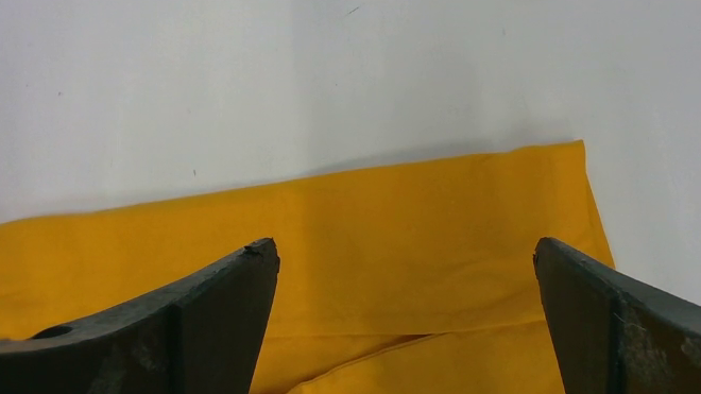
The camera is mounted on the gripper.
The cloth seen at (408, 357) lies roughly 0.155 m from the fingertips.
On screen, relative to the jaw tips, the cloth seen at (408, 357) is lower.
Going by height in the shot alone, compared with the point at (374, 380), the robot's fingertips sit higher.
